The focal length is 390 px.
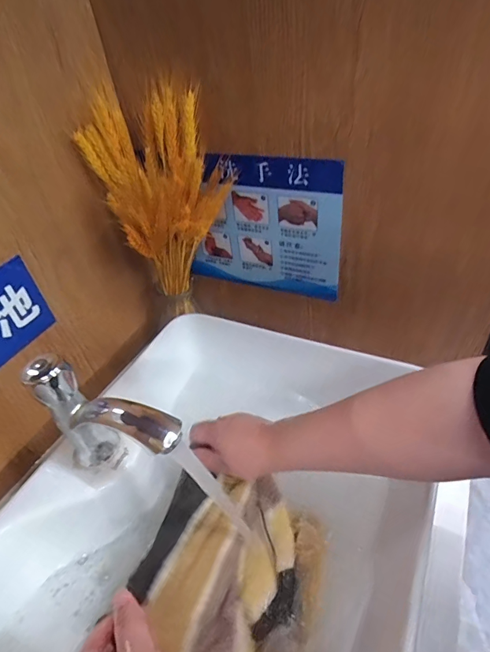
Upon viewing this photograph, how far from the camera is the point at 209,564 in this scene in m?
0.378

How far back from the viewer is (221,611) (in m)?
0.355

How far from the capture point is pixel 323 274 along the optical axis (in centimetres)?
53.7

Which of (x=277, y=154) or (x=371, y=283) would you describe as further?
(x=371, y=283)

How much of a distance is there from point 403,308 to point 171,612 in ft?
1.386

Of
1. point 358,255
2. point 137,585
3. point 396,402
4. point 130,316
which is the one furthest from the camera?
point 130,316

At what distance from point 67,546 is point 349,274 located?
1.494 feet

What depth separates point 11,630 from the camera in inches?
14.77

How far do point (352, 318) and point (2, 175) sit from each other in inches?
17.81

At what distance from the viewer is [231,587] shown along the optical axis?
371 millimetres

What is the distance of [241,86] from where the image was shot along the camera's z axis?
1.410ft

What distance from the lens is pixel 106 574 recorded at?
15.79 inches

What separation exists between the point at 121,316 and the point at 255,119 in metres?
0.344

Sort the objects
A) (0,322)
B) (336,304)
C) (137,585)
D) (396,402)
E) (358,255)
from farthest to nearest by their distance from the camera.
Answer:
(336,304) → (358,255) → (0,322) → (137,585) → (396,402)

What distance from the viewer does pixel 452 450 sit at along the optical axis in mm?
286

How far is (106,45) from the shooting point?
0.461 metres

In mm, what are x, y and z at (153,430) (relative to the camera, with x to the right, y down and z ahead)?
(-72, 83, 313)

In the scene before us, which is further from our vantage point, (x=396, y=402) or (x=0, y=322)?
(x=0, y=322)

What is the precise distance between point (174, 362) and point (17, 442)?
0.220 metres

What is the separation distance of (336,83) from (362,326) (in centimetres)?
30.1

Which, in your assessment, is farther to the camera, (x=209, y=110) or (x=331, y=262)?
(x=331, y=262)

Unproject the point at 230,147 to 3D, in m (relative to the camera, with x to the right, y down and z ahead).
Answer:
(-0.018, -0.222, 0.490)

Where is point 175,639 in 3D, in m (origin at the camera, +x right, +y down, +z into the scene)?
(-0.058, 0.262, 0.329)
